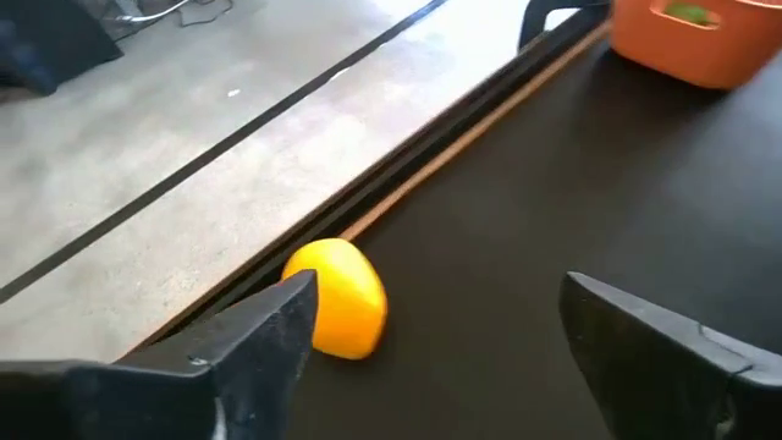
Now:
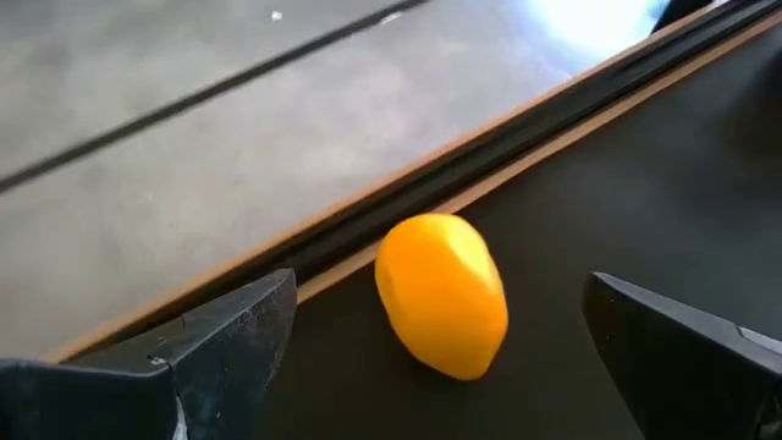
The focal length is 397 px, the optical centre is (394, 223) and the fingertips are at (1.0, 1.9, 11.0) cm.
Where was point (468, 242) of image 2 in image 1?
[346, 256]
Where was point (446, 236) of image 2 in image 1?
[327, 255]
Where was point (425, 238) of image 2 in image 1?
[312, 260]
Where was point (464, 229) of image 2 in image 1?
[343, 247]
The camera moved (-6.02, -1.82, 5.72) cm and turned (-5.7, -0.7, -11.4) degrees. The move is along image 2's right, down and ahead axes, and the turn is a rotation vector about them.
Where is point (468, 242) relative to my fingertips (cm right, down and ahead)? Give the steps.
In image 1: (346, 256)
Lens distortion: small
With the camera's turn undone = (346, 256) rotated by (5.7, 0.7, 11.4) degrees = (349, 207)
Parallax in x = 349 - 468 = -119 px
Pixels from centre = 349 - 394 = -45 px
Depth = (focal length * move right - pixels from centre * move ahead) / parallax = (397 * (-6.02) - (-45) * 5.72) / (-119) = (-2389.94 - (-257.4)) / (-119) = -2132.54 / (-119) = 17.9 cm
Right of the camera = (x - centre x) * depth / focal length = (468 - 394) * 17.9 / 397 = 3.3 cm
Down from the camera = (y - centre y) * depth / focal length = (242 - 223) * 17.9 / 397 = 0.9 cm
From the fingertips = (right, down, depth) - fingertips = (3.3, 0.9, 17.9) - (1.0, 1.9, 11.0) = (2.3, -1.0, 6.9) cm
Between the fingers? no
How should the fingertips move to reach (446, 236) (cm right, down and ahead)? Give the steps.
In image 1: (327, 255)
Lens distortion: small
With the camera's turn undone = (327, 255) rotated by (5.7, 0.7, 11.4) degrees = (331, 202)
Parallax in x = 331 - 446 = -115 px
Pixels from centre = 331 - 394 = -63 px
Depth = (focal length * move right - pixels from centre * move ahead) / parallax = (397 * (-6.02) - (-63) * 5.72) / (-115) = (-2389.94 - (-360.36)) / (-115) = -2029.58 / (-115) = 17.6 cm
Right of the camera = (x - centre x) * depth / focal length = (446 - 394) * 17.6 / 397 = 2.3 cm
Down from the camera = (y - centre y) * depth / focal length = (236 - 223) * 17.6 / 397 = 0.6 cm
From the fingertips = (right, down, depth) - fingertips = (2.3, 0.6, 17.6) - (1.0, 1.9, 11.0) = (1.3, -1.3, 6.6) cm
Between the fingers? no
